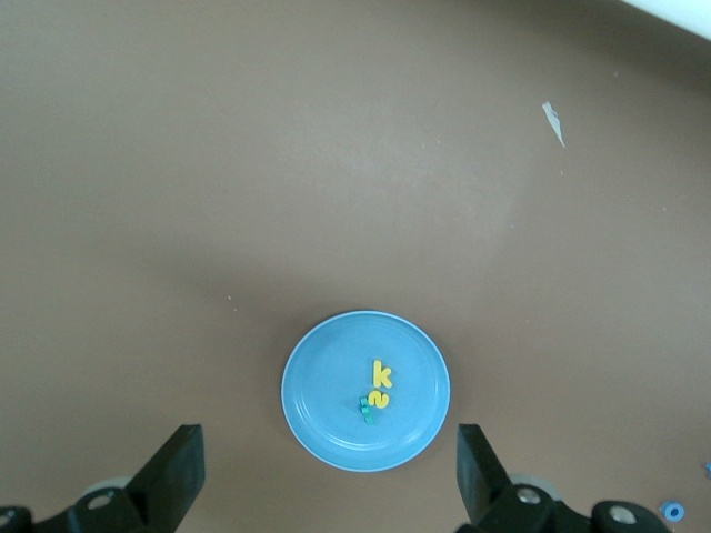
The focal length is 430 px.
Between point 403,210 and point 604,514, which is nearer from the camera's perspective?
point 604,514

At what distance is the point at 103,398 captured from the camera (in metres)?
0.523

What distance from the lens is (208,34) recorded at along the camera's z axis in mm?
474

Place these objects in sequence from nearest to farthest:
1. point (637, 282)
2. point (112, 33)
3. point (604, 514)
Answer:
point (604, 514)
point (112, 33)
point (637, 282)

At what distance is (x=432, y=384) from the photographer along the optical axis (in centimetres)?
51.9

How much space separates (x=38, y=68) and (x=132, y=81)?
10.4 centimetres

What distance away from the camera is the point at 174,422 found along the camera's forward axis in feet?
1.733

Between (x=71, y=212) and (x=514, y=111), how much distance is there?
1.720 feet

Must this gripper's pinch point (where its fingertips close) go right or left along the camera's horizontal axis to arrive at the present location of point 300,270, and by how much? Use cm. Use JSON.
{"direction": "left", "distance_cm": 5.8}

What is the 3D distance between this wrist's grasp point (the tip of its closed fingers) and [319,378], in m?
0.363

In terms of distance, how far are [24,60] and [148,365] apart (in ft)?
1.211

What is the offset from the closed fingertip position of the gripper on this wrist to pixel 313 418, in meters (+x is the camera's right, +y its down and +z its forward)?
(-0.044, 0.116, 0.357)

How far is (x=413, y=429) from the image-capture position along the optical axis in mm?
525

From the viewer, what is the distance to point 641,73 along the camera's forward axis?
487mm

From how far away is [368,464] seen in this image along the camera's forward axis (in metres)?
0.518

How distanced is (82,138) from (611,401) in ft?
2.319

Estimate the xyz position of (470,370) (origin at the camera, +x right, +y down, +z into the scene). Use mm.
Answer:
(137, 122, 528)

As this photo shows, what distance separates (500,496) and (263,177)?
1.458 feet

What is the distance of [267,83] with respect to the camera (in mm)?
481

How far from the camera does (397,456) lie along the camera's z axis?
51.8 cm

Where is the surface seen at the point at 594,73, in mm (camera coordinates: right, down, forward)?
(269, -225, 486)

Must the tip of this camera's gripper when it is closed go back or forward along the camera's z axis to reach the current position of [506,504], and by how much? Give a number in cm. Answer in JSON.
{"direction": "back", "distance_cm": 6.3}

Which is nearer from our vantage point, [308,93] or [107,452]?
[308,93]

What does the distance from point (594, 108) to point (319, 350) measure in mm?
426

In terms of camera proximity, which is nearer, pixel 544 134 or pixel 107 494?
pixel 107 494

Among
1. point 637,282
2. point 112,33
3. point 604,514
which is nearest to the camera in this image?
point 604,514

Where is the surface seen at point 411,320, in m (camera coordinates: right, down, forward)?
(0.063, 0.059, 0.518)
